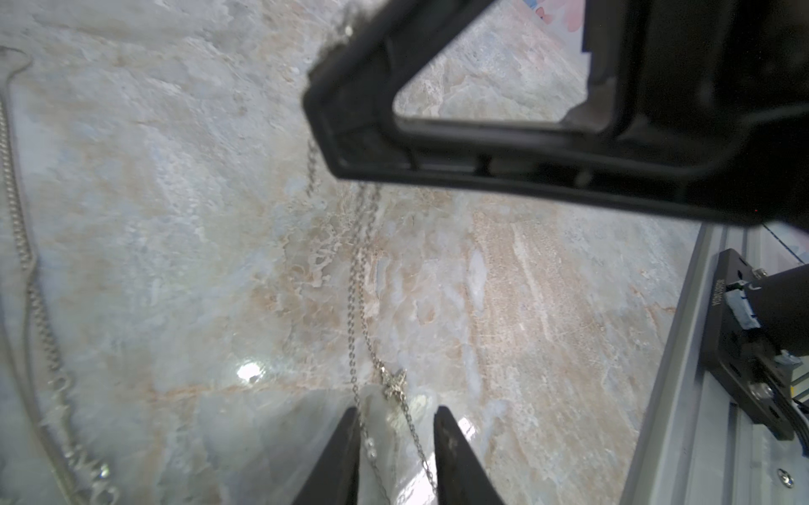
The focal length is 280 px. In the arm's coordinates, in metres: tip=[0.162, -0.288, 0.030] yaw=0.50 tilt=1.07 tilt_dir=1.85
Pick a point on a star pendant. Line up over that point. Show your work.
Star pendant: at (394, 382)
Spot straight below the gripper: (379, 421)
Gap right in the picture ~ 0.005 m
Gap up in the picture ~ 0.013 m
Picture right, in the arm's axes = (cos(yaw), sin(yaw)) = (cos(0.50), sin(0.50)) = (0.878, 0.479)
Picture up, in the arm's axes = (-sin(yaw), cos(yaw)) = (-0.479, 0.878)
Move = gap right * picture right + gap up * picture up = 0.005 * (0.878, 0.479) + 0.013 * (-0.479, 0.878) = (-0.002, 0.014) m
New position = tip + move = (0.162, -0.288) + (-0.002, 0.014) = (0.160, -0.274) m
Distance to move = sqrt((-0.002)**2 + 0.014**2) = 0.014 m
Already lined up (within 0.02 m)? 0.014 < 0.02, so yes
